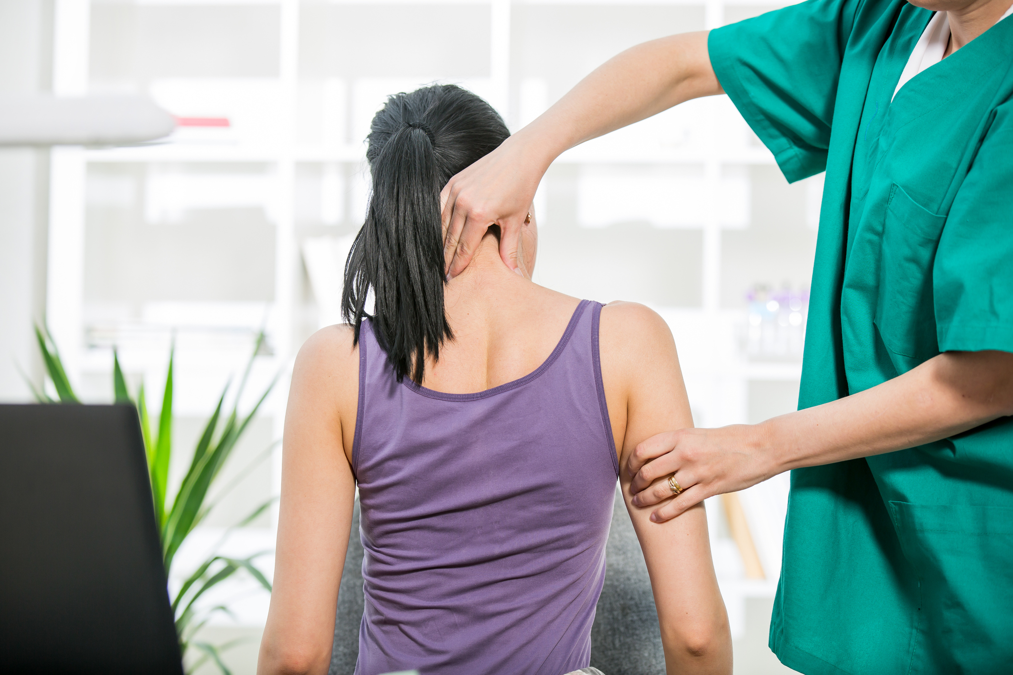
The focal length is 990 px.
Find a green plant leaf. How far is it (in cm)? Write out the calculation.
Location: (207, 469)
Edges: (167, 567), (262, 334)
Size in pixels = √((262 − 167)² + (567 − 334)²) = 252 px
Real size ≈ 30.0 cm
Distance from the camera = focal length × real size ÷ size in pixels = 990 × 30.0 ÷ 252 = 117.9 cm
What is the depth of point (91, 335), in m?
1.490
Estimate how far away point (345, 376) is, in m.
0.642
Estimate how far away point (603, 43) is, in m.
1.653
